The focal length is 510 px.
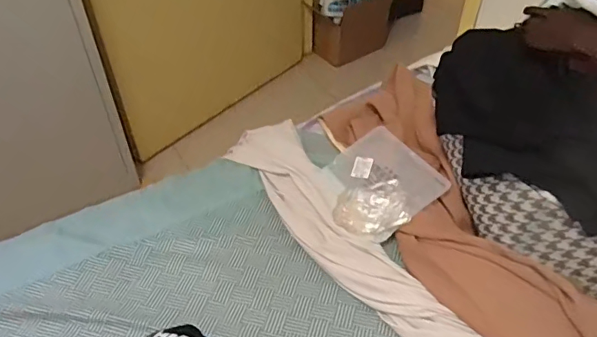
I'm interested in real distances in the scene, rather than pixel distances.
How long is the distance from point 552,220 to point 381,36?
1538mm

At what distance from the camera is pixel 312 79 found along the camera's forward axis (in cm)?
202.4

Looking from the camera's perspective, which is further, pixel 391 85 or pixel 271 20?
pixel 271 20

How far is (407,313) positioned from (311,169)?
11.64 inches

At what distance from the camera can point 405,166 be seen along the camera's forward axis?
0.811m

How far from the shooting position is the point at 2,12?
3.742 ft

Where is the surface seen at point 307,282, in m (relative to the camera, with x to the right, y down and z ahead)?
(0.012, 0.164, 0.734)

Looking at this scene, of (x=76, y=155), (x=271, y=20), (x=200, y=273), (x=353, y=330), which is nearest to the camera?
(x=353, y=330)

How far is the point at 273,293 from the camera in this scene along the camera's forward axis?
0.728m

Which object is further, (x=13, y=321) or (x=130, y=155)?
(x=130, y=155)

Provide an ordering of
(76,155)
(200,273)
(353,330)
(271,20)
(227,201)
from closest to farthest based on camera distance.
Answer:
1. (353,330)
2. (200,273)
3. (227,201)
4. (76,155)
5. (271,20)

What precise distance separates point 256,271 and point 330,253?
0.112m

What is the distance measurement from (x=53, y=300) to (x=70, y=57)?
77.8 centimetres

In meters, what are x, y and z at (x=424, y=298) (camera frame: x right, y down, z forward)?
(0.172, 0.178, 0.693)

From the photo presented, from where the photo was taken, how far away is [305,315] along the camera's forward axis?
702 millimetres

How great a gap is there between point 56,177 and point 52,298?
85.8 centimetres

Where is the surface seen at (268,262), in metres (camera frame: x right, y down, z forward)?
(-0.045, 0.140, 0.758)

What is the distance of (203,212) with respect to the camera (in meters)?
0.825

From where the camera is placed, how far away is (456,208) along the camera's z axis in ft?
2.578

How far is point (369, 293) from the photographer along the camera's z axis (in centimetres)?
71.0

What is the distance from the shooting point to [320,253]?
2.469 ft

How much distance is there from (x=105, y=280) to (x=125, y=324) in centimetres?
8.4

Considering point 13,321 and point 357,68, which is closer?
point 13,321
